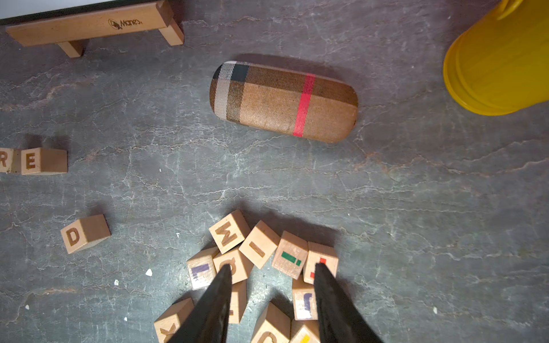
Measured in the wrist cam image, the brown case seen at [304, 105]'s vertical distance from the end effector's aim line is 2.2 in up.
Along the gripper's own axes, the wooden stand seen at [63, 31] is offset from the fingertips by 9.4 in to the left, 4.7 in up and 7.8 in forward.
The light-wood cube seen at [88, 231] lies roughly 10.4 in from the fingertips.
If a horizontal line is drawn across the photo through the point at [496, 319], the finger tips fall above it.
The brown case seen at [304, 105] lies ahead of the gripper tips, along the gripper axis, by 5.3 in.
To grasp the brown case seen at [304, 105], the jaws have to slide right.
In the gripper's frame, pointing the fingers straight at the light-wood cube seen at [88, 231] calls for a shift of 8.8 in to the left and 3.2 in down.
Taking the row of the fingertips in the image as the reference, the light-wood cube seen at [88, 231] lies above it.
